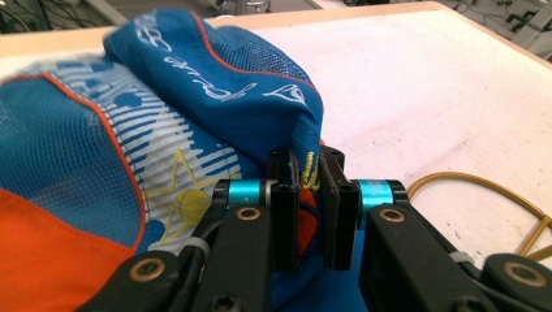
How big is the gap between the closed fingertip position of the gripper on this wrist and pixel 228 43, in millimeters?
71

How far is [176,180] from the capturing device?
0.111m

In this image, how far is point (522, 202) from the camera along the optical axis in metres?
0.238

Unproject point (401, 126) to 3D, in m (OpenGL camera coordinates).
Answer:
(0.123, 0.029, -0.276)

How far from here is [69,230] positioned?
0.395ft

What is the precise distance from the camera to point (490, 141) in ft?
0.964

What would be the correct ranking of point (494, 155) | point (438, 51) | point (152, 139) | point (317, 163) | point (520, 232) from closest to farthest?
point (317, 163) < point (152, 139) < point (520, 232) < point (494, 155) < point (438, 51)

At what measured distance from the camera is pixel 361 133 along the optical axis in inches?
10.09

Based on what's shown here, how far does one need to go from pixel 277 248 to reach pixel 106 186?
0.256ft

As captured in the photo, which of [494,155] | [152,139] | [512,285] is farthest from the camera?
[494,155]

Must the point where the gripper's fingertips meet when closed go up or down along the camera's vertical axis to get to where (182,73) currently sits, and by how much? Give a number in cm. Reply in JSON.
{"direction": "up", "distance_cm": 4.0}

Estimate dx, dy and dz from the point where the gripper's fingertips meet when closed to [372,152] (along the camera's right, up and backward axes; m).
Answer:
(0.074, 0.010, -0.130)

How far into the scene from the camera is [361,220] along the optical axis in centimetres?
8.0

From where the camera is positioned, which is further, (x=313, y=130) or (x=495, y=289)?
(x=313, y=130)

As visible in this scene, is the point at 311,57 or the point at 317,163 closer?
the point at 317,163

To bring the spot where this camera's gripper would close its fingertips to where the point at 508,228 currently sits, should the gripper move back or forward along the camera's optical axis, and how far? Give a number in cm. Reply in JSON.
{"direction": "forward", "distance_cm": 10.7}

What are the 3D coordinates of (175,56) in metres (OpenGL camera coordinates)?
(-0.044, 0.043, -0.122)

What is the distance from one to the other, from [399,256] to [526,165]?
1.042 feet

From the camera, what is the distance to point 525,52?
50.3 cm

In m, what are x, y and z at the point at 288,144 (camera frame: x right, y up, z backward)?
(0.005, 0.004, -0.110)

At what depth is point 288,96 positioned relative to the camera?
10.1 cm

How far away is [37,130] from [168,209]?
0.078 meters

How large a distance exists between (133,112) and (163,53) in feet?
0.098

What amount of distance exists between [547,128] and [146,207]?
44.3 cm

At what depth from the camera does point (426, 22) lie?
48.5 cm

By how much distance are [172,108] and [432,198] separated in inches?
8.01

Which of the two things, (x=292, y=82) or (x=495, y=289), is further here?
(x=292, y=82)
